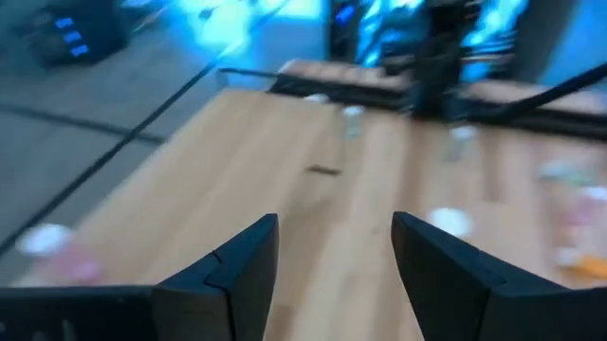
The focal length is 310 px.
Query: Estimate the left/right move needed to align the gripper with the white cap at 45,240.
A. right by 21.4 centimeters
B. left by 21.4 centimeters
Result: B. left by 21.4 centimeters
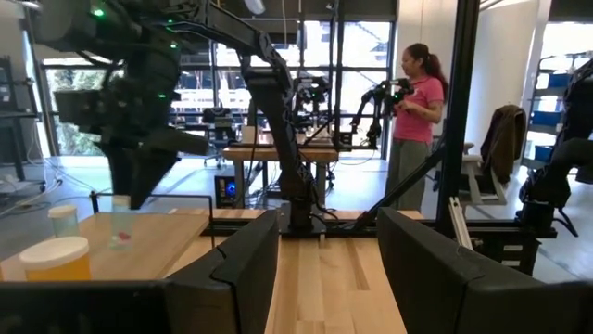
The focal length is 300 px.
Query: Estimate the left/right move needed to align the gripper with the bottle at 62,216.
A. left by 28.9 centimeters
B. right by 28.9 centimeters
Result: A. left by 28.9 centimeters
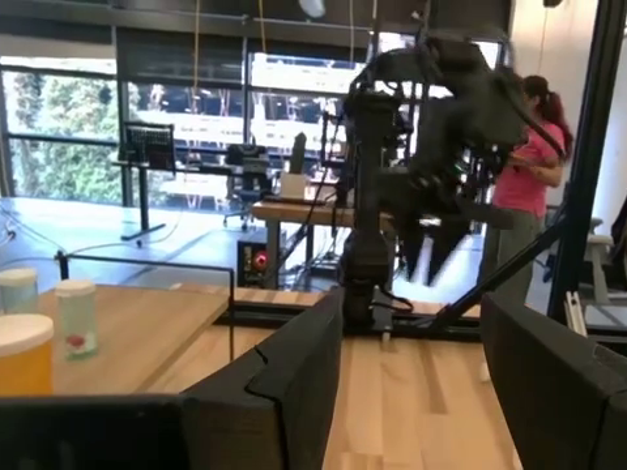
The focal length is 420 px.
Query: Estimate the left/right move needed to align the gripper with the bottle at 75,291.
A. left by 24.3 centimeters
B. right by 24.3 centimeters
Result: A. left by 24.3 centimeters
